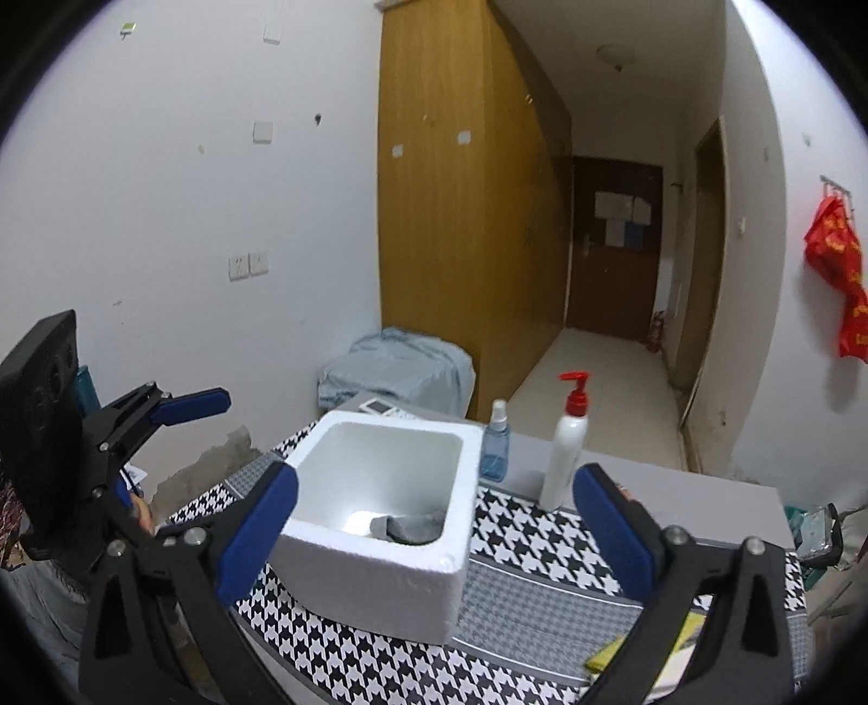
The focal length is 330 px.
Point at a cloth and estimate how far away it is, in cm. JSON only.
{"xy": [423, 370], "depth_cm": 142.0}
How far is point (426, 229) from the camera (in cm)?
148.0
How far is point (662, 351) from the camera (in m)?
2.944
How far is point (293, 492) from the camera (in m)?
0.104
